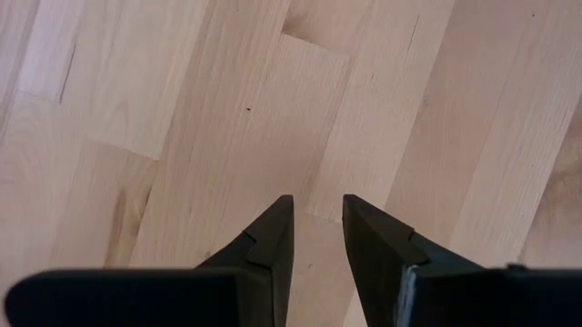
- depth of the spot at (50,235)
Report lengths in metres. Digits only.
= 0.183
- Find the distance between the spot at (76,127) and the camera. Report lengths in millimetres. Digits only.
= 179
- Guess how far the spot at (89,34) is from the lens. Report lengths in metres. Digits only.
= 0.176
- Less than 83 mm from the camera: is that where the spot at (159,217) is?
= No
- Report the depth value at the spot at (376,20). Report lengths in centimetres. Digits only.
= 17.7
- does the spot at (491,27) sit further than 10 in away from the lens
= No
